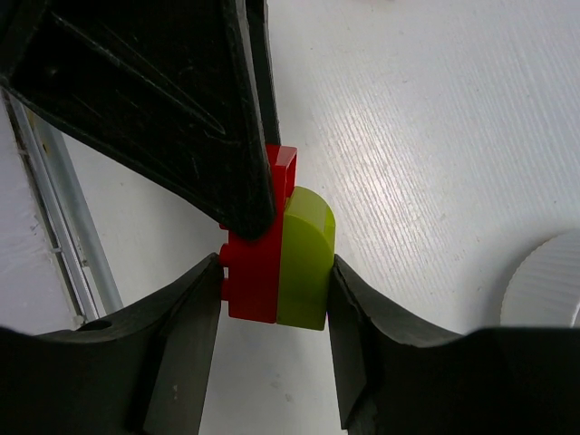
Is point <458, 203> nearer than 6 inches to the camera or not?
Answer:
No.
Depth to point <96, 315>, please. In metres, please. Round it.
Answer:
It's 0.31 metres away.
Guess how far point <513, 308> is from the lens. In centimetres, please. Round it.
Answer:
Depth: 25 centimetres.
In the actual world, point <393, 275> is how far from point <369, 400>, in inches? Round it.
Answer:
It's about 9 inches.
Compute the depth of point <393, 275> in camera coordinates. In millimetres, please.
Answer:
Approximately 291 millimetres.
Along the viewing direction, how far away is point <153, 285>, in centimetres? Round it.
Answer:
It's 30 centimetres away.
